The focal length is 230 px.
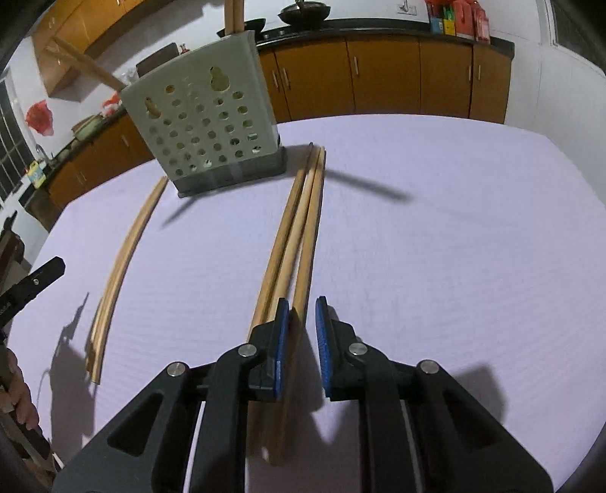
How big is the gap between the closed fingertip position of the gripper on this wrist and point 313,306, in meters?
0.007

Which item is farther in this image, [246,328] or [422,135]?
[422,135]

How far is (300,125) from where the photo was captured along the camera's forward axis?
0.30 metres

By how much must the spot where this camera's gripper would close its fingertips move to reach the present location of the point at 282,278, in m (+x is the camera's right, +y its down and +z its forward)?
(-0.014, -0.016, 0.019)

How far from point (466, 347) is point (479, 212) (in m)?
0.12

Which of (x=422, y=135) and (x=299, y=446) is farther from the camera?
(x=422, y=135)

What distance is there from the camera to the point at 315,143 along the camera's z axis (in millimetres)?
258

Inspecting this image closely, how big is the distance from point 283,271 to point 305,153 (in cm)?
15.4

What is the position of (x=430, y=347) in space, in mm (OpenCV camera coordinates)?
(70, 55, 105)

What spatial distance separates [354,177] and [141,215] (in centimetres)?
25.1

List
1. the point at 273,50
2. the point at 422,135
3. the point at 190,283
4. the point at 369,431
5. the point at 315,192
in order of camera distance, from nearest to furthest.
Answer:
the point at 369,431 → the point at 190,283 → the point at 315,192 → the point at 422,135 → the point at 273,50

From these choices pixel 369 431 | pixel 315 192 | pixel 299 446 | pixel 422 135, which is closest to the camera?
pixel 369 431

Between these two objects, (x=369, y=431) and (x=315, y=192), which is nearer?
(x=369, y=431)

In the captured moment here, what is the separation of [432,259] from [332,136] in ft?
0.65

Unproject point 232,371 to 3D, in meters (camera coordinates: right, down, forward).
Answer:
(-0.022, 0.039, 0.064)

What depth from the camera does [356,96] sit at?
1.11 m

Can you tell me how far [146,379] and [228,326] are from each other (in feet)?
0.26

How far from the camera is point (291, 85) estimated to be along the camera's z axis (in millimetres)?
1068

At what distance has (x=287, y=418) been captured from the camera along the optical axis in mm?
93

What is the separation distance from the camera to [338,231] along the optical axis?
16.8 centimetres

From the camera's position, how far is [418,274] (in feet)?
0.44

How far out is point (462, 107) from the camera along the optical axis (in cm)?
105.8

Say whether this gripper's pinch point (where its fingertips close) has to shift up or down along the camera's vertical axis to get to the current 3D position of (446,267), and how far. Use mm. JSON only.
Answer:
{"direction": "up", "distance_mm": 23}

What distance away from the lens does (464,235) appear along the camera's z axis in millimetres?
144

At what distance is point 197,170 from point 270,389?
8.83 inches

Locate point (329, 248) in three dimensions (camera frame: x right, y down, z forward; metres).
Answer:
(0.018, 0.001, 0.161)

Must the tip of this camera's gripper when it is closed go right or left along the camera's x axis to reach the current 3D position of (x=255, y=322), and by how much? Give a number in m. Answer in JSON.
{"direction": "left", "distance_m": 0.029}
